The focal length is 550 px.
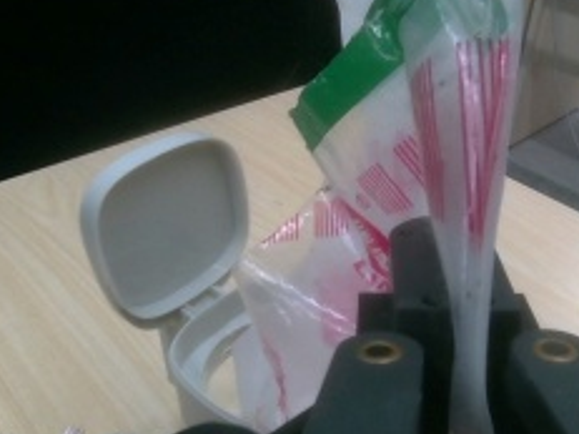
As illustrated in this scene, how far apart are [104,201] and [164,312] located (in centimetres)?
6.3

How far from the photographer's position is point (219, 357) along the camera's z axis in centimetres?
26.6

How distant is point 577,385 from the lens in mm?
59

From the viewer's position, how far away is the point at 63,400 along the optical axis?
351 millimetres

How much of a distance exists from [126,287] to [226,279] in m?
0.051

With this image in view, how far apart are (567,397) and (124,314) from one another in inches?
8.46

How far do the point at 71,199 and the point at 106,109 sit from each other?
27.8 centimetres

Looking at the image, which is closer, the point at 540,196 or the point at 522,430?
the point at 522,430

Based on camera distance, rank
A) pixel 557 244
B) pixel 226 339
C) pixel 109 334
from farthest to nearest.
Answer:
pixel 557 244
pixel 109 334
pixel 226 339

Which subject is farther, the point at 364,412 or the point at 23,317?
the point at 23,317

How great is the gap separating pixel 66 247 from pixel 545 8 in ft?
5.341

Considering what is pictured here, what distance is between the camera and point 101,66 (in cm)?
73.0

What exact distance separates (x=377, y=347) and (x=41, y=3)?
0.696 metres

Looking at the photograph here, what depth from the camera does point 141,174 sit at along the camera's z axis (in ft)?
0.730

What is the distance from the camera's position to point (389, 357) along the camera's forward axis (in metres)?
0.069

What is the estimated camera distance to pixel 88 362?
372 millimetres

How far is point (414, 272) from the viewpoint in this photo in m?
0.088

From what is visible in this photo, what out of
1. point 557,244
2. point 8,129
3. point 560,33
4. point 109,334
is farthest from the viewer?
point 560,33

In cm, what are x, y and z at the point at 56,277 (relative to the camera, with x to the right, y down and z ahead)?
(-16.9, 4.5, 43.8)

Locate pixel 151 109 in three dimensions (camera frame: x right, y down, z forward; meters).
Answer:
(-0.185, -0.149, 0.798)

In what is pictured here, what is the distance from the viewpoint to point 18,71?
67.8 cm

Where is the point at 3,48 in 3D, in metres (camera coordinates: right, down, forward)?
(-0.307, -0.184, 0.657)

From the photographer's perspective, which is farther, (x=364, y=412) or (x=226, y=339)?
(x=226, y=339)
